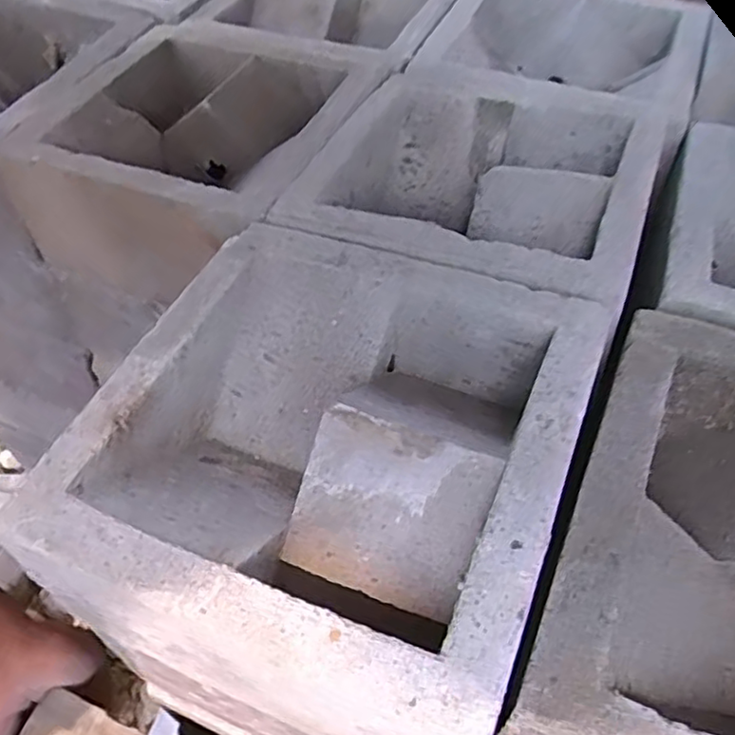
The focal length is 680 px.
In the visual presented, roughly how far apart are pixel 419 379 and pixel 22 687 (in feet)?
0.910

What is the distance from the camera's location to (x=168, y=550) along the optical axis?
9.71 inches

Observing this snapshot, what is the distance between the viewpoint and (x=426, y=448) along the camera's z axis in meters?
0.273

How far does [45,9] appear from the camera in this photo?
0.569 m

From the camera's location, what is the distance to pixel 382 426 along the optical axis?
0.278 meters

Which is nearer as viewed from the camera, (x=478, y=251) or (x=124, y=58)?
(x=478, y=251)

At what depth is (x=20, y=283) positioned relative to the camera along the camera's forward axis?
541 millimetres

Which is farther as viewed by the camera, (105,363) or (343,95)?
(105,363)

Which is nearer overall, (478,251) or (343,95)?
(478,251)

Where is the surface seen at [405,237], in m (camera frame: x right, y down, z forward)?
(0.020, -0.068, 0.357)

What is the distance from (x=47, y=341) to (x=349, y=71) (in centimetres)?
34.3

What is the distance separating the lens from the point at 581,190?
40.1 centimetres

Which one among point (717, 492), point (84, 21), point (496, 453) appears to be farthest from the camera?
point (84, 21)

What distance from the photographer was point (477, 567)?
0.236 m

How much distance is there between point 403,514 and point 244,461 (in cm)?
10.1

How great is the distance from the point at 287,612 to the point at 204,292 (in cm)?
16.7

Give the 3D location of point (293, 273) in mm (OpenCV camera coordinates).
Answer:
(-38, -48, 348)

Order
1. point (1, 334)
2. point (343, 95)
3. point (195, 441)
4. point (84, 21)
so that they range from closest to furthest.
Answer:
point (195, 441)
point (343, 95)
point (84, 21)
point (1, 334)

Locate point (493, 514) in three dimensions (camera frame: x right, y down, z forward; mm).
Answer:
(46, 54, 250)

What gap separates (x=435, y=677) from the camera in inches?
8.39

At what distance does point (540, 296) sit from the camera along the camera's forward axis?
32.4 centimetres

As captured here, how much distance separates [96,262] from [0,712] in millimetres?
286

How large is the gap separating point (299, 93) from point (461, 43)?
14.8 centimetres
